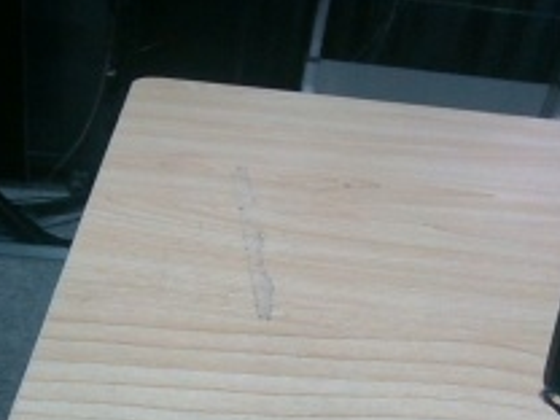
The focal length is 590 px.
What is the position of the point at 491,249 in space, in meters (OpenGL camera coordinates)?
(0.103, -0.020, -0.303)

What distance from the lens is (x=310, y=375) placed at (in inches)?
7.85

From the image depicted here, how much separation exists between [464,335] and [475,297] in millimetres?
30

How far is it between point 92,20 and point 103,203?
1.111 m

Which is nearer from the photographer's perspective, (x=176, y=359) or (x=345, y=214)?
(x=176, y=359)

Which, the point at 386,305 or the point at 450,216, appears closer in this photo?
the point at 386,305

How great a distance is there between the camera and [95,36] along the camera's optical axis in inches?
50.24

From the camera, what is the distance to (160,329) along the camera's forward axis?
207mm

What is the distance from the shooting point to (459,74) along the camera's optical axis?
1.496 metres

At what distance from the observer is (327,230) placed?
294 mm

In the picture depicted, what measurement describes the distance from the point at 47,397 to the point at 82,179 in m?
1.214

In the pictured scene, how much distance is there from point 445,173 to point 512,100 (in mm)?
1122

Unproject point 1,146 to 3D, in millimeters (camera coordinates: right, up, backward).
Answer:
(-647, 149, -1304)

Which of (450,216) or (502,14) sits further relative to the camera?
(502,14)

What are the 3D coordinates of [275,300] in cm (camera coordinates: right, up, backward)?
(-0.2, -3.7, -23.6)

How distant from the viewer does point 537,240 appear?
1.046 ft

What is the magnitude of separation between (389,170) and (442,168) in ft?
0.131

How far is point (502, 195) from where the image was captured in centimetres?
36.6

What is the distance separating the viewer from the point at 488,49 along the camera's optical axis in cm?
148.9

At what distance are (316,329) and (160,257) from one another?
7.6 cm

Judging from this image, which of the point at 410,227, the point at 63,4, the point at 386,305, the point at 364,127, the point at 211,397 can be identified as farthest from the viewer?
the point at 63,4

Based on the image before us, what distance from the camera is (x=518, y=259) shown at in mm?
295

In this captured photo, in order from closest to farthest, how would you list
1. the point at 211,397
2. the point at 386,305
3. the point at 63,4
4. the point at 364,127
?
the point at 211,397 < the point at 386,305 < the point at 364,127 < the point at 63,4
